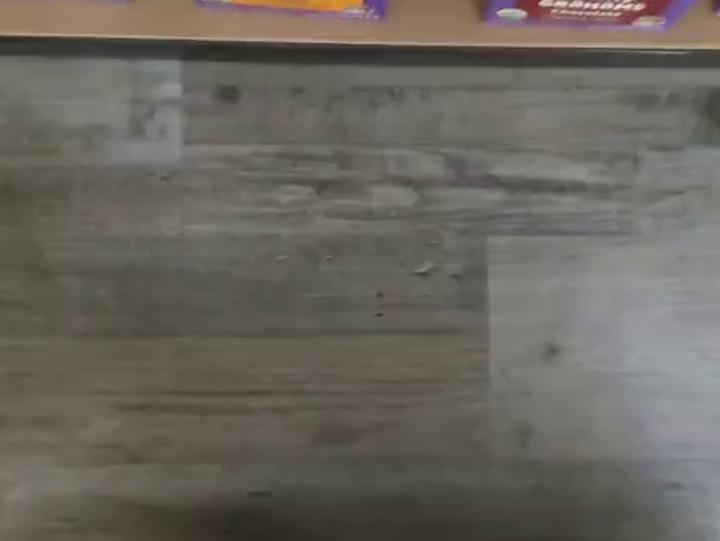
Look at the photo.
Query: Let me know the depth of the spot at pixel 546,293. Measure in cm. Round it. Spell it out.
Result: seventy-seven centimetres
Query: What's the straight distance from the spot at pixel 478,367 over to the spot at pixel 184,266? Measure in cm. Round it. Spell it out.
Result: twenty-five centimetres
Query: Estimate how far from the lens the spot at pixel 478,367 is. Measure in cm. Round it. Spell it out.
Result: seventy-seven centimetres
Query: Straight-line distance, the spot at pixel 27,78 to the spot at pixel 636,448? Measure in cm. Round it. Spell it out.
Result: fifty-seven centimetres
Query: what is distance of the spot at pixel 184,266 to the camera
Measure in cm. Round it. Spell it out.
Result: seventy-seven centimetres
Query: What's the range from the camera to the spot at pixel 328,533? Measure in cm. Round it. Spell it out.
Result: seventy-six centimetres
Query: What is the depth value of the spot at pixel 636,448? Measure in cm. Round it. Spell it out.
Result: seventy-seven centimetres
